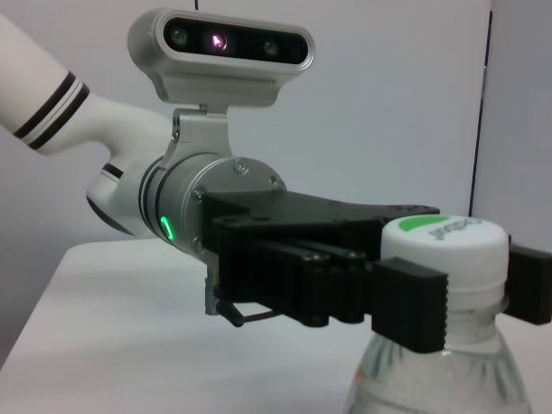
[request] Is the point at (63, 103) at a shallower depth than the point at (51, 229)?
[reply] Yes
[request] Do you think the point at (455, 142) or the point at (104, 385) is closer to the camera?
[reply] The point at (104, 385)
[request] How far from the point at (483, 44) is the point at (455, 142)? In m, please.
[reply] ~0.14 m
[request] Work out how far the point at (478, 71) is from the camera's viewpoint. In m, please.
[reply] ~0.77 m
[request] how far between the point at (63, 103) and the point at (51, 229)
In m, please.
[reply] ~0.42 m
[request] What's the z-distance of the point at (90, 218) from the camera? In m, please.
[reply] ~0.76 m
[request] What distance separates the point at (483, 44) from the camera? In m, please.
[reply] ~0.76 m
